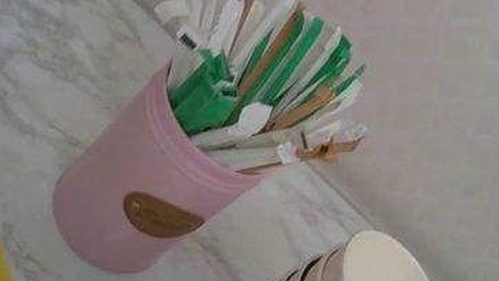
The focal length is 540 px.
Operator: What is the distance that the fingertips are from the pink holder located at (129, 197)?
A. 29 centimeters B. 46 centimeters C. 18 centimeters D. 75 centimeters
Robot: A.
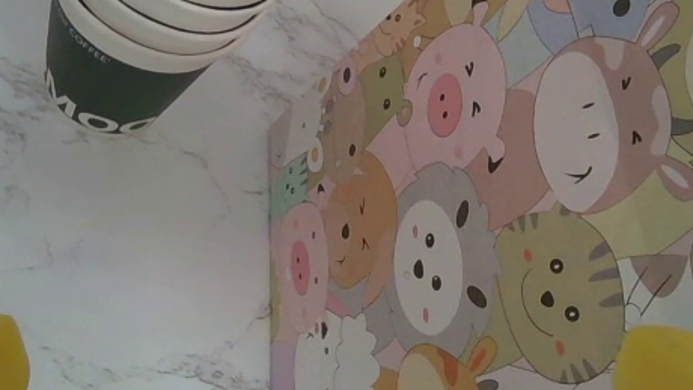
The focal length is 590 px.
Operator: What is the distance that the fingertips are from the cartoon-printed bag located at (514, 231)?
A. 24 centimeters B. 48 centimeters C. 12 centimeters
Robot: C.
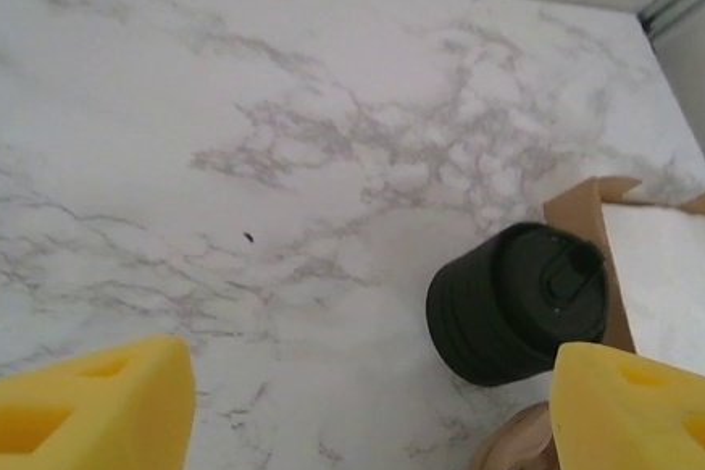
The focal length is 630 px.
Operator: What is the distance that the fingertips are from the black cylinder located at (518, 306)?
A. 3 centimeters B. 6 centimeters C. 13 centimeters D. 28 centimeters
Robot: D.
